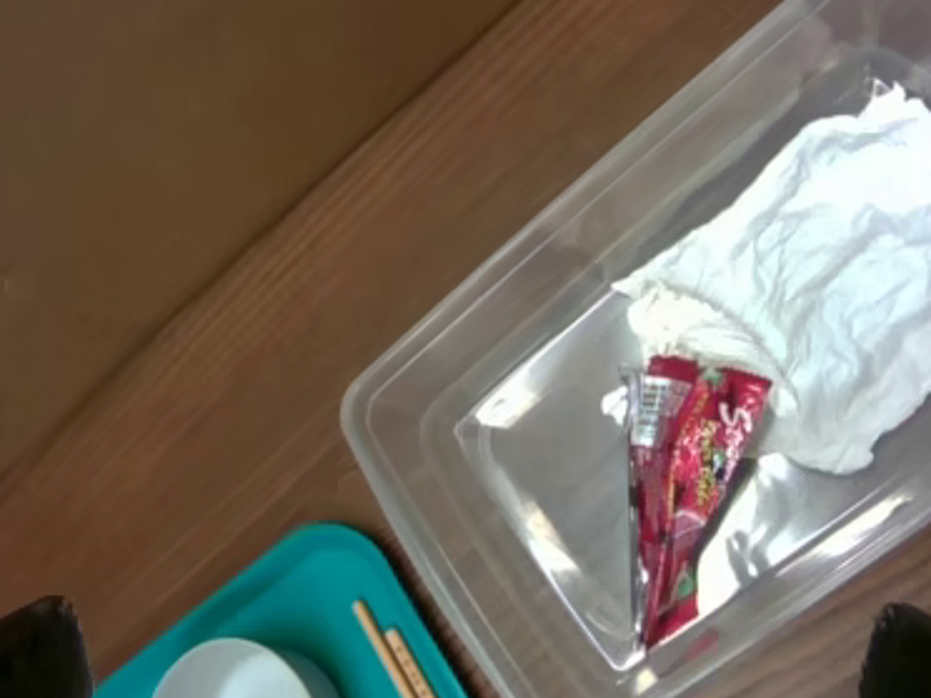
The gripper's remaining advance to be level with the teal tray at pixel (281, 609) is 306 millimeters.
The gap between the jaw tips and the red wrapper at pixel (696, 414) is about 287 millimeters.
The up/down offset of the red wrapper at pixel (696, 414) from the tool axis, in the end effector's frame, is 107 millimeters down.
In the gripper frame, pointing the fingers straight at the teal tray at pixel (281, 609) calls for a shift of 116 millimeters left and 275 millimeters down.
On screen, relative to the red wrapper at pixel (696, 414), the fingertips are lower.
